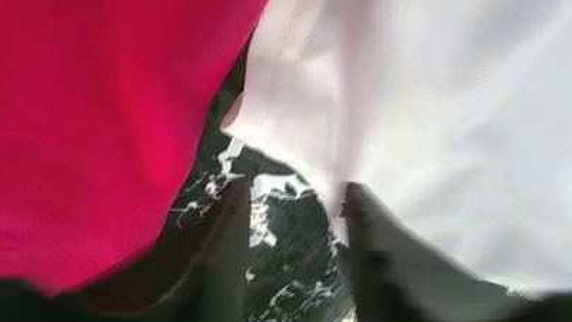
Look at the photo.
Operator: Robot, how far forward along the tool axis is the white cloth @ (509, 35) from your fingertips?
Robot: 6.8 cm.
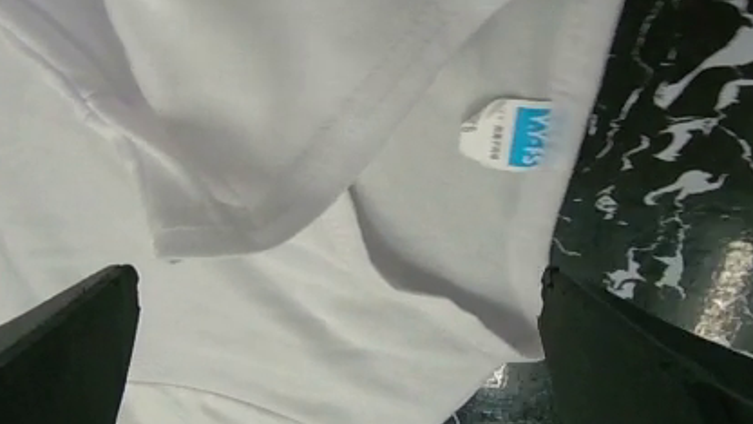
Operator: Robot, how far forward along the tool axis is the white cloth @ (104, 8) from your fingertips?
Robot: 8.8 cm.
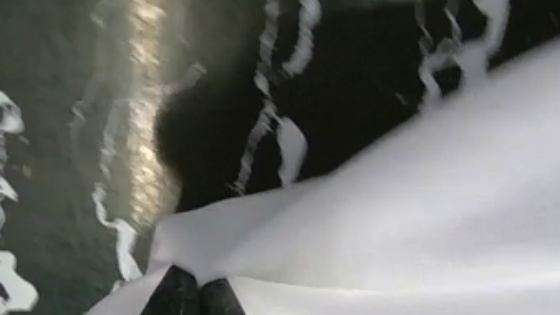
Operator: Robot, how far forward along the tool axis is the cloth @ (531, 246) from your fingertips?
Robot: 4.3 cm.
